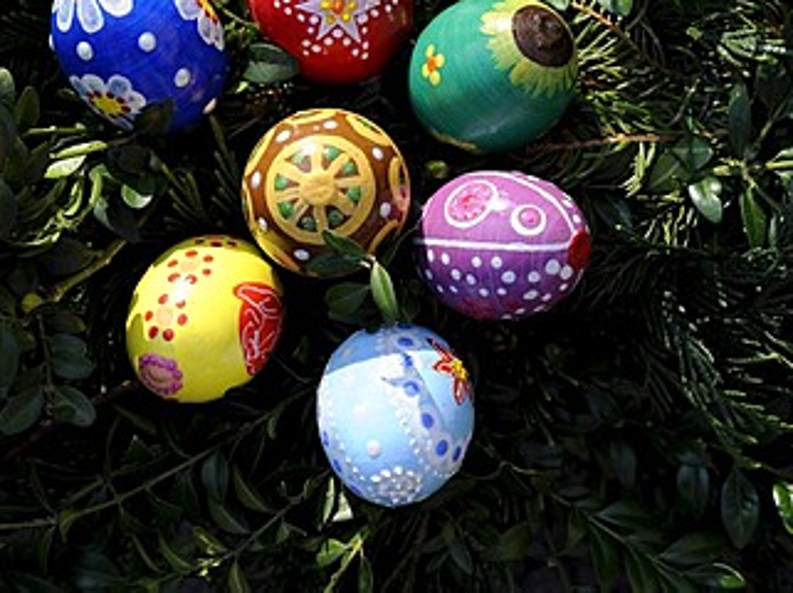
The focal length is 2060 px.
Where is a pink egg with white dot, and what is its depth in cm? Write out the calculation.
Location: (502, 245)
Endpoints: (416, 243), (591, 248)
Size in pixels = √((591 − 416)² + (248 − 243)²) = 175 px
Real size ≈ 4.9 cm
Depth = focal length × real size / size in pixels = 2060 × 4.9 / 175 = 57.7 cm
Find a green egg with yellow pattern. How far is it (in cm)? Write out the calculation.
Location: (492, 72)
Endpoints: (413, 109), (571, 35)
Size in pixels = √((571 − 413)² + (109 − 35)²) = 174 px
Real size ≈ 4.9 cm
Depth = focal length × real size / size in pixels = 2060 × 4.9 / 174 = 58.0 cm
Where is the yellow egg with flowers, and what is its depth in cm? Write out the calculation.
Location: (203, 319)
Endpoints: (151, 391), (253, 245)
Size in pixels = √((253 − 151)² + (391 − 245)²) = 178 px
Real size ≈ 5.0 cm
Depth = focal length × real size / size in pixels = 2060 × 5.0 / 178 = 57.9 cm
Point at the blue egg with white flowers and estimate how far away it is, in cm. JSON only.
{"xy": [139, 43], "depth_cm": 56.2}
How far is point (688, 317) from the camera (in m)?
0.61
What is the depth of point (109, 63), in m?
0.56
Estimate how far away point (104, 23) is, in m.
0.56
